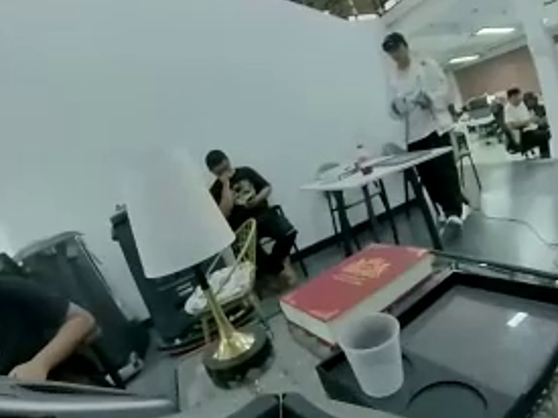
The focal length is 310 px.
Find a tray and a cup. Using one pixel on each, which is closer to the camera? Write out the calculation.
Tray: pixel (520, 323), depth ≈ 34.1 cm
Cup: pixel (372, 354), depth ≈ 29.8 cm
Compare the depths: 29.8 < 34.1
Closer to the camera: cup
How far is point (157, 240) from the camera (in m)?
0.431
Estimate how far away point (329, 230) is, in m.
2.969
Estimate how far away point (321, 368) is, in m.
0.373
